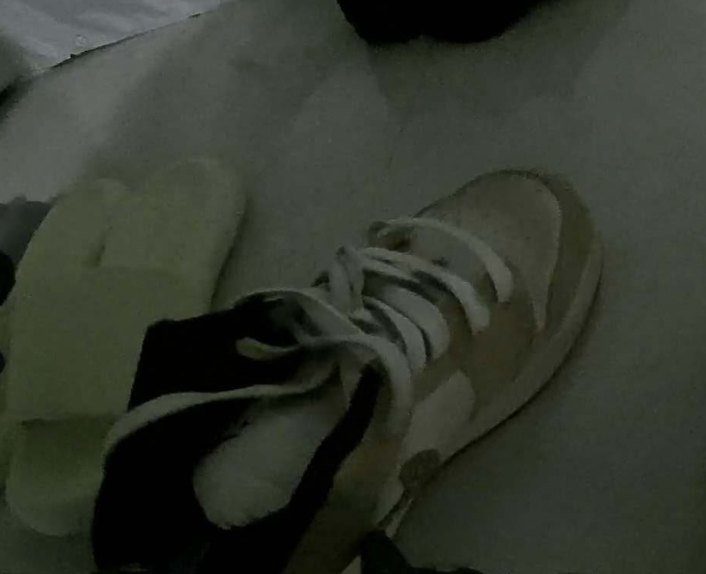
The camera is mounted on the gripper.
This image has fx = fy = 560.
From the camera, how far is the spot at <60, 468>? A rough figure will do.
10 inches
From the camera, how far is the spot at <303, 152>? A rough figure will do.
15 inches
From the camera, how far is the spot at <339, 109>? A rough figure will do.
16 inches
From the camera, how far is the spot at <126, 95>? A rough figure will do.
24 inches
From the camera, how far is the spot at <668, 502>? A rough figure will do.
7 inches
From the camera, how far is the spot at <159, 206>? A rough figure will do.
14 inches
